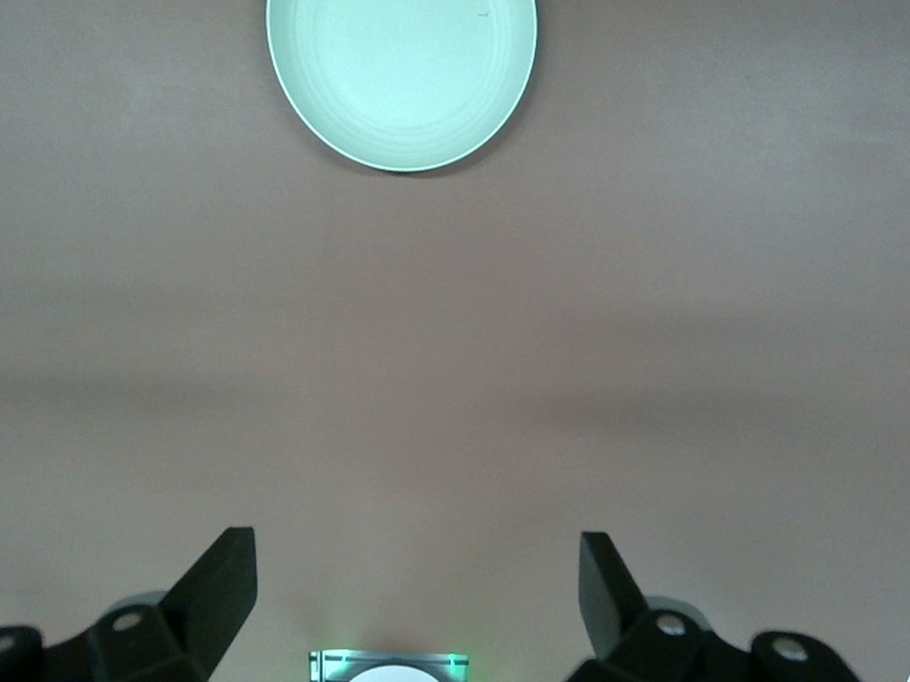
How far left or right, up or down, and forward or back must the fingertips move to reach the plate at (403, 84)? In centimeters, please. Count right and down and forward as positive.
-3.5, -25.1, 35.6
